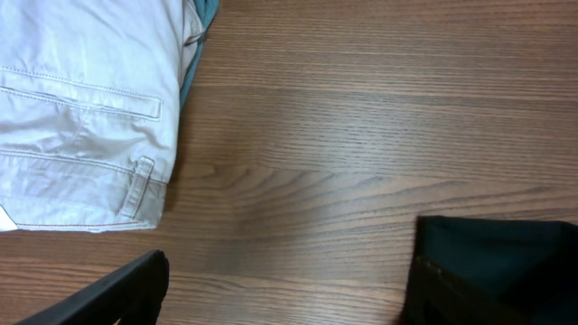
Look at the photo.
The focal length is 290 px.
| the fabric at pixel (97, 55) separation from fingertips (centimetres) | 26 |
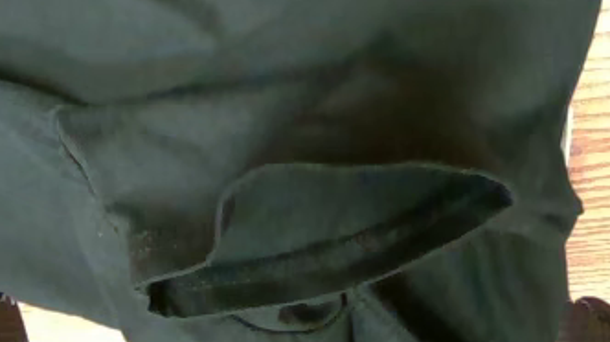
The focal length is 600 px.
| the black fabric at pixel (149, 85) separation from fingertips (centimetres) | 19 |
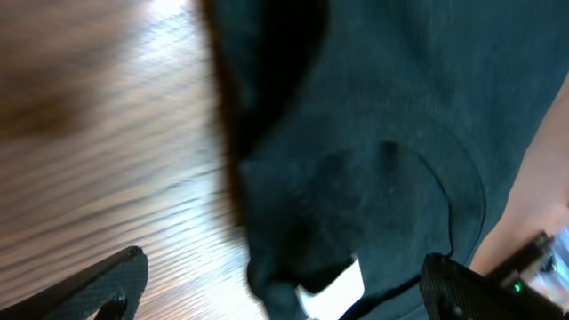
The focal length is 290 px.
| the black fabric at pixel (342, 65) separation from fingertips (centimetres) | 9 |
